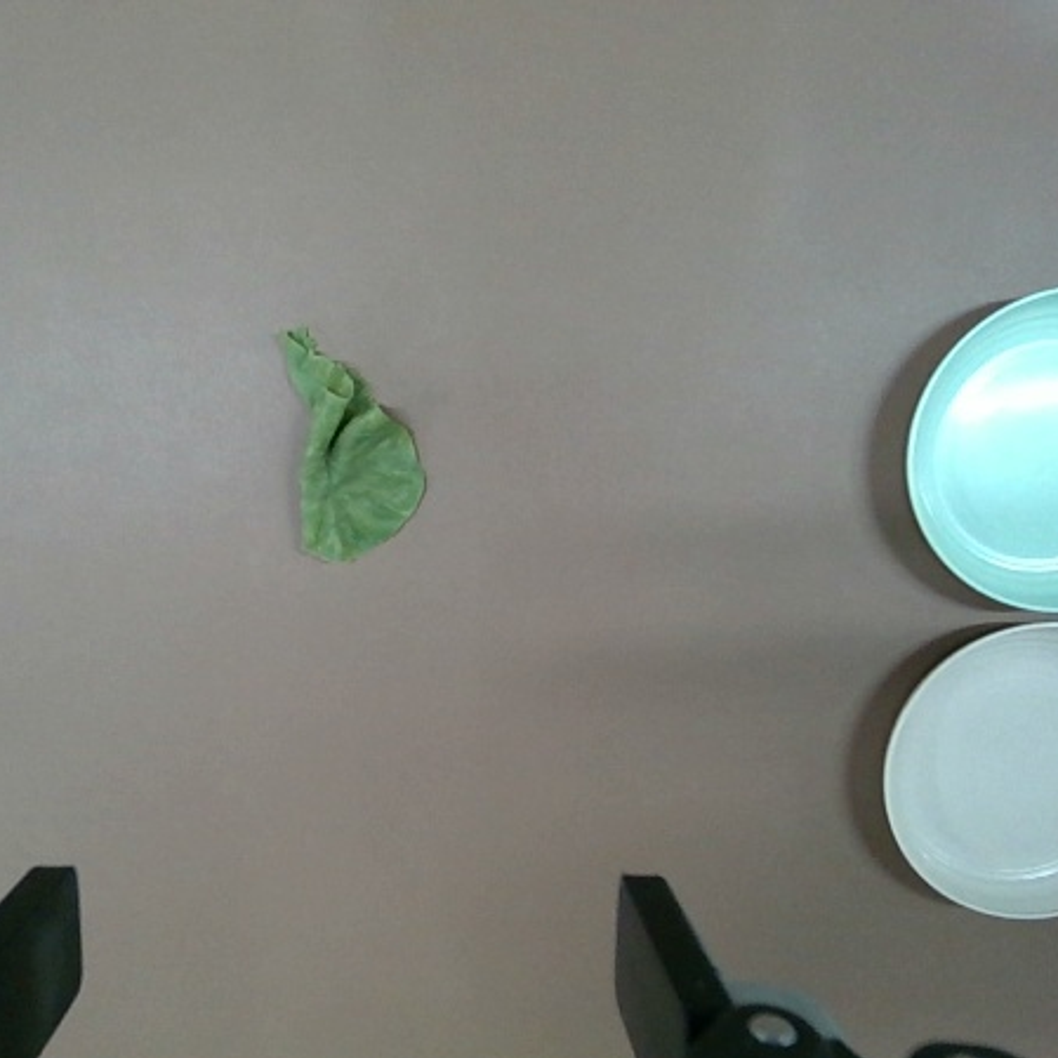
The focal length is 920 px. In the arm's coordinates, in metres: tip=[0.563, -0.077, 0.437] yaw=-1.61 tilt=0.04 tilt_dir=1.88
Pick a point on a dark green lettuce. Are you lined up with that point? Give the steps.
Dark green lettuce: pixel (347, 463)
Spot straight below the gripper: (415, 603)
Gap right in the picture ≈ -0.040 m
Gap up in the picture ≈ 0.093 m
Picture right, in the arm's axes = (cos(yaw), sin(yaw)) = (cos(-1.61), sin(-1.61)) = (-0.039, -0.999)
Picture up, in the arm's axes = (-sin(yaw), cos(yaw)) = (0.999, -0.039)
Move = gap right * picture right + gap up * picture up = -0.040 * (-0.039, -0.999) + 0.093 * (0.999, -0.039) = (0.094, 0.036) m
Goal = tip + move = (0.563, -0.077) + (0.094, 0.036) = (0.657, -0.041) m
Length of the move = sqrt(0.094^2 + 0.036^2) = 0.101 m
Lined up (within 0.02 m)? 0.101 >= 0.02, so no
